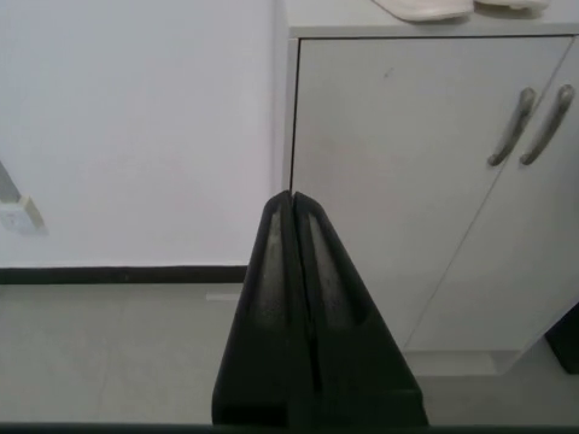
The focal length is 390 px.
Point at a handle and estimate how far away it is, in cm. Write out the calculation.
Pixel: (566, 94)
Endpoints: (527, 165), (571, 86)
Apparent span = sqrt((571 - 527)**2 + (165 - 86)**2) = 90 px
Real span ~ 8.5 cm
Depth = focal length * real span / apparent span = 390 * 8.5 / 90 = 36.8 cm
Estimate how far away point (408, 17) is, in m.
0.308
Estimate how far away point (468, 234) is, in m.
0.494
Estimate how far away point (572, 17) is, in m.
0.320
